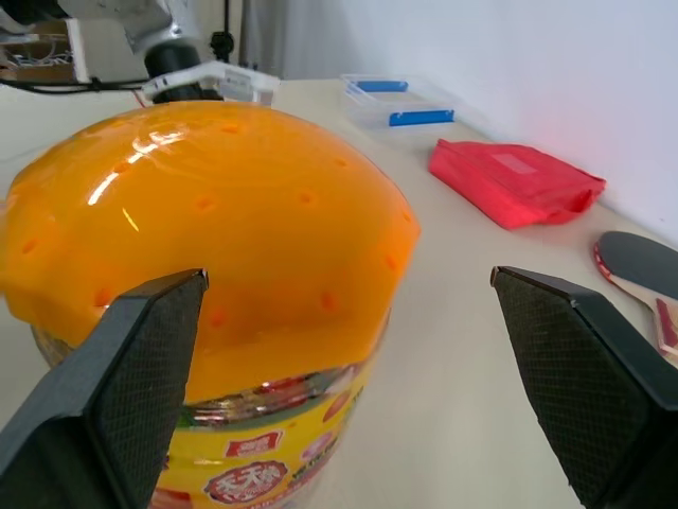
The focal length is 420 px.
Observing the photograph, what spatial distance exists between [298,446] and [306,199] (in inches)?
3.69

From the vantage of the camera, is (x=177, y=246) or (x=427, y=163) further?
(x=427, y=163)

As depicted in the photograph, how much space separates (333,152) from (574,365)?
104mm

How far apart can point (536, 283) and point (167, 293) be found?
0.242 ft

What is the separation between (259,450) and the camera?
14.2 cm

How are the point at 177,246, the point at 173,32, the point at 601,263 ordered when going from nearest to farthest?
the point at 177,246
the point at 173,32
the point at 601,263

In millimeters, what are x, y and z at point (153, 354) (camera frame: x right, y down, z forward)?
(-31, 18, 71)

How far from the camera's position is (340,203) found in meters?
0.130

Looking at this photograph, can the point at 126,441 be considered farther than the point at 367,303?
No

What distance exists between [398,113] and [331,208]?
565mm

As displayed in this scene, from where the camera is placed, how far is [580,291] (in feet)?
0.255

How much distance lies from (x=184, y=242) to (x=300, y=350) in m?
0.042

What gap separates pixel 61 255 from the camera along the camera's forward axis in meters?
0.110

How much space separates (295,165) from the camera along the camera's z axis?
0.133m

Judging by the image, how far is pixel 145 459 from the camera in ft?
0.221

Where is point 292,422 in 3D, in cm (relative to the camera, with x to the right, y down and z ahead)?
(-1.3, 5.7, 13.9)

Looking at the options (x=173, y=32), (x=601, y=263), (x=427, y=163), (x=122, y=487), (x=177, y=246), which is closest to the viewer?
(x=122, y=487)

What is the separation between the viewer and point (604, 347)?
0.064m

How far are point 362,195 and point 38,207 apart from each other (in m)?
0.097

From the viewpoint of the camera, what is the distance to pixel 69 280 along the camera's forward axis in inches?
4.21

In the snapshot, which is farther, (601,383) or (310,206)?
(310,206)

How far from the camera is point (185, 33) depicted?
36.8 centimetres

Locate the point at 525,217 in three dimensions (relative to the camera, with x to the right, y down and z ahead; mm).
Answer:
(235, -40, 504)
